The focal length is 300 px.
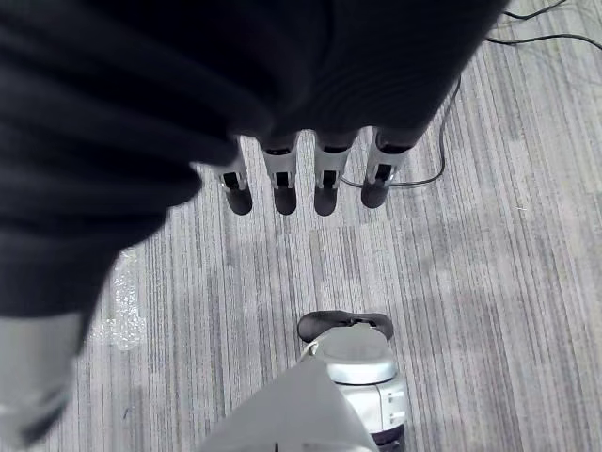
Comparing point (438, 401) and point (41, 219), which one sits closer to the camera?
point (41, 219)

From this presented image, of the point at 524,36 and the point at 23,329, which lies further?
the point at 524,36

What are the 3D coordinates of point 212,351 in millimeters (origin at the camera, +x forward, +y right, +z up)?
(624, -156, -232)

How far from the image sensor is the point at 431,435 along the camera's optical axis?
0.569m

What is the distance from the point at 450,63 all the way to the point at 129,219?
8.8cm

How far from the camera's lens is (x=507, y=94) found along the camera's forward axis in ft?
2.009

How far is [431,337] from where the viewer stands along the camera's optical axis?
23.18 inches

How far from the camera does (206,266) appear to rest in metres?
0.643

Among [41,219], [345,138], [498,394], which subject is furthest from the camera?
[498,394]

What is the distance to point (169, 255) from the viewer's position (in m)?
0.660

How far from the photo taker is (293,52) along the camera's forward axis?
0.210 feet

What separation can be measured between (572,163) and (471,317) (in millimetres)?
359

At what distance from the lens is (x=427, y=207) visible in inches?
24.21

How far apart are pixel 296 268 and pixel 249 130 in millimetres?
538

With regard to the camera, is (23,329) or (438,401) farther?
(438,401)

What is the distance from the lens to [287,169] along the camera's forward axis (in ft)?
0.543

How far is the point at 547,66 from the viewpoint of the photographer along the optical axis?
593 mm

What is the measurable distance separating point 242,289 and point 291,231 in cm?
16.1

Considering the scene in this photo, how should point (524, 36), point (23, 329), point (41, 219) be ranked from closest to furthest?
1. point (41, 219)
2. point (23, 329)
3. point (524, 36)

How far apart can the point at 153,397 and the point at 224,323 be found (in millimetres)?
225

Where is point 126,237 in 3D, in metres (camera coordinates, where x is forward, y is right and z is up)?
(0.076, -0.041, 0.001)

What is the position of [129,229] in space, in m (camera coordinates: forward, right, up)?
(0.074, -0.039, 0.003)
